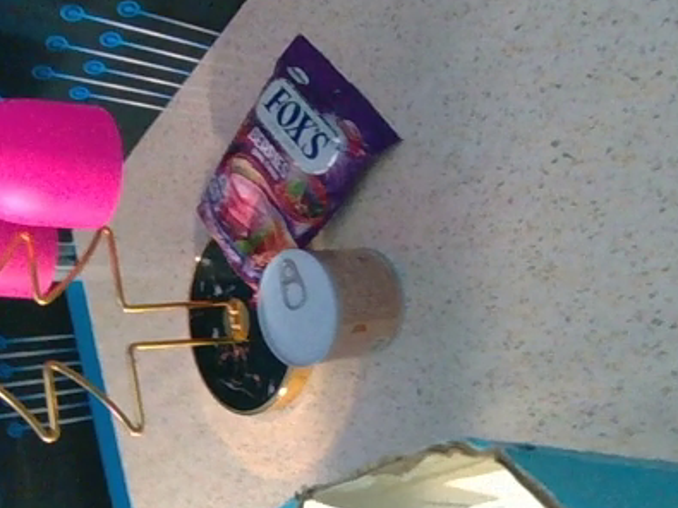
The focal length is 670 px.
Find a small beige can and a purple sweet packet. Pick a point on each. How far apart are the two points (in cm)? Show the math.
Small beige can: at (332, 302), depth ≈ 40.3 cm
Purple sweet packet: at (313, 136), depth ≈ 45.2 cm
Difference across the image ≈ 11.3 cm
Depth difference = 45.2 - 40.3 = 4.9 cm
Distance = √(difference across the image² + depth difference²) = √(11.3² + 4.9²) = 12.3 cm
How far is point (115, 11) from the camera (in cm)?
52.9
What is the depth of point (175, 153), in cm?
65.1
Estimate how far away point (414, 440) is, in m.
0.440
